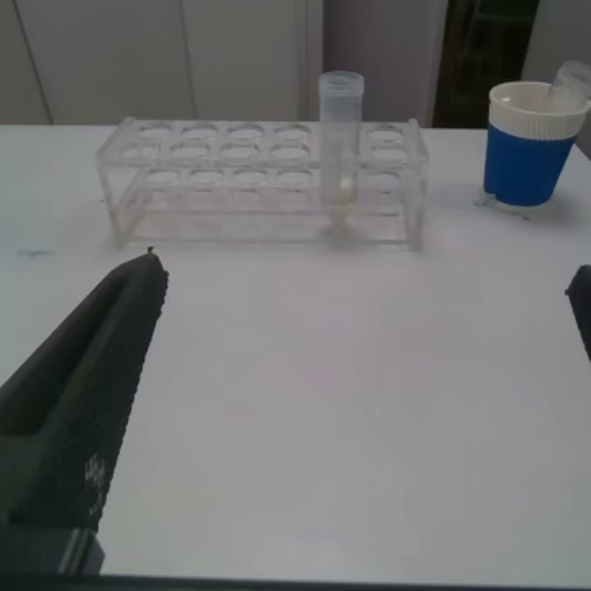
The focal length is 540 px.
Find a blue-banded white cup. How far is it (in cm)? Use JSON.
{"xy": [536, 117], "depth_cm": 39.7}
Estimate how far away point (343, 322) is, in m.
0.346
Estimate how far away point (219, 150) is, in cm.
40.0
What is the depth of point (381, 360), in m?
0.320
